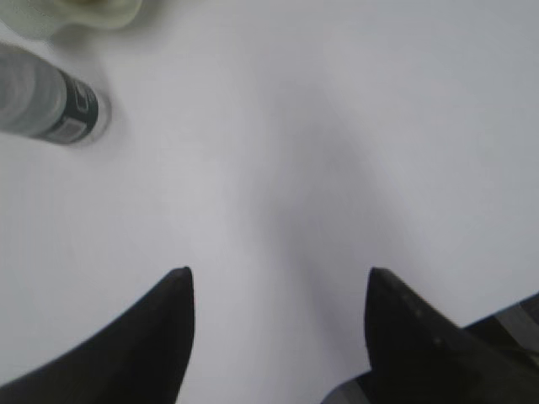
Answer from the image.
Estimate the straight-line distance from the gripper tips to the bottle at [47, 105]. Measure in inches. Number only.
9.2
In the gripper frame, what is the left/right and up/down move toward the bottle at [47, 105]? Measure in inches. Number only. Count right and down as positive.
(-5.9, -1.1)
